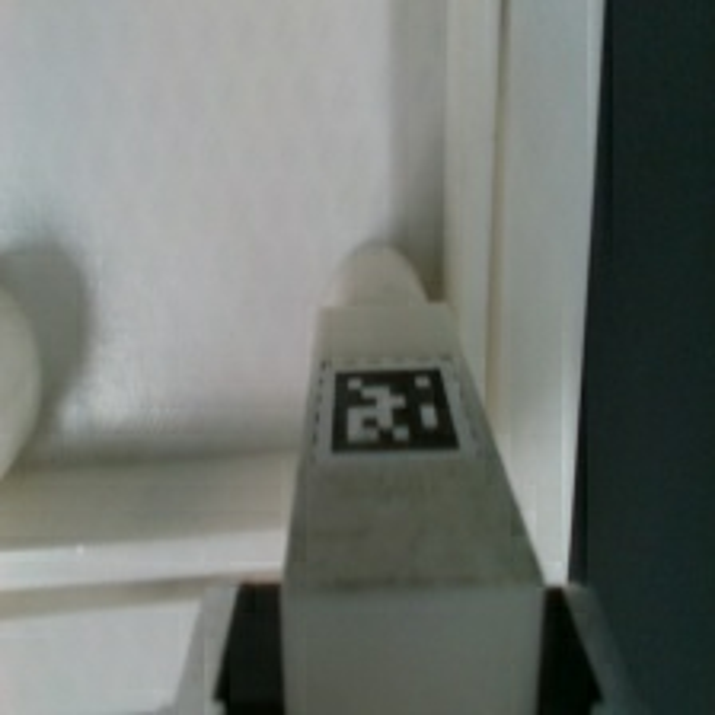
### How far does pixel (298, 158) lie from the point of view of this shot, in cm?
About 13.7 centimeters.

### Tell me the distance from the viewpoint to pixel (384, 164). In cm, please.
About 13.7 centimeters.

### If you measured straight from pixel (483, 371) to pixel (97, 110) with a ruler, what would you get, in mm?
About 107 millimeters.

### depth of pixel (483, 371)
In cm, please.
About 12.2 centimeters.

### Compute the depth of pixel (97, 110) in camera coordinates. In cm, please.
About 13.3 centimeters.

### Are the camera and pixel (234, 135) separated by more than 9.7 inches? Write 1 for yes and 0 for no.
0

